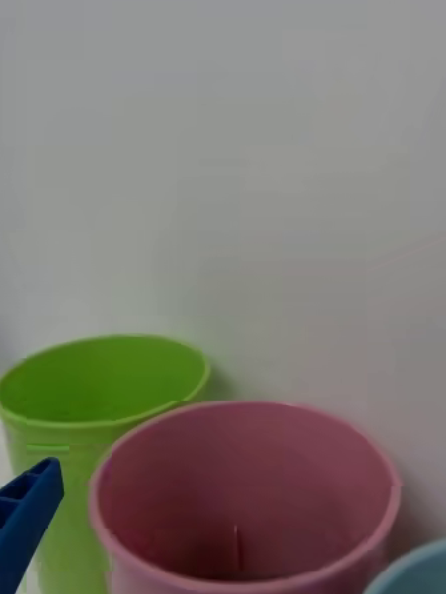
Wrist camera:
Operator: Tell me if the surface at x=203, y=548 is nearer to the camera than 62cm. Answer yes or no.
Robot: yes
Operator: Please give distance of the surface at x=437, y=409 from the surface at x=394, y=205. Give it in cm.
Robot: 12.0cm
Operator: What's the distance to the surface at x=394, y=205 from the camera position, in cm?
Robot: 29.1cm
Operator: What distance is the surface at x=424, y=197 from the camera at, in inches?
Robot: 10.9in
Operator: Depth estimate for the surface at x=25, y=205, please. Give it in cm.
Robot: 71.3cm
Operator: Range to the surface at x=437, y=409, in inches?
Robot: 11.6in
